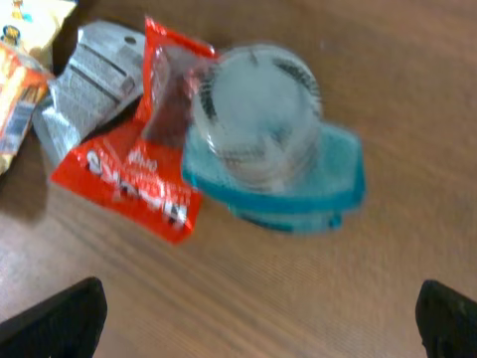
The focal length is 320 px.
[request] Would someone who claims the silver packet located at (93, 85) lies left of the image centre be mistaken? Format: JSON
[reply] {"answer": "no"}
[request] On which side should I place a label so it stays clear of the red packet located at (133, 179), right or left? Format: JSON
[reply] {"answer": "right"}
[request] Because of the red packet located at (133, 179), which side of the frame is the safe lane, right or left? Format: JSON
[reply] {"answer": "right"}
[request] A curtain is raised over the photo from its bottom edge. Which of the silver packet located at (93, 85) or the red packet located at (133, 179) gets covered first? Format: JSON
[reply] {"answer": "the red packet"}
